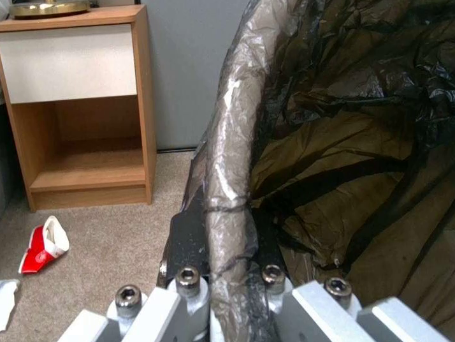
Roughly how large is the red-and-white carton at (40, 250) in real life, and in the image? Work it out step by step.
Real span ≈ 9.7 cm
Edge pixels: (30, 235), (50, 263)
Apparent span = √((50 - 30)² + (263 - 235)²) = 34 px
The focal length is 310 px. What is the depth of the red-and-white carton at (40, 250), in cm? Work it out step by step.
Distance from the camera = focal length × real span / apparent span = 310 × 9.7 / 34 = 88.4 cm
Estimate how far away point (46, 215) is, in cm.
98.5
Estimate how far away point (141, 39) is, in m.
0.931
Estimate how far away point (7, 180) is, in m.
0.980
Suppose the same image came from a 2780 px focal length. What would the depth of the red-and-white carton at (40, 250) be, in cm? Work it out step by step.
Distance from the camera = focal length × real span / apparent span = 2780 × 9.7 / 34 = 793.1 cm
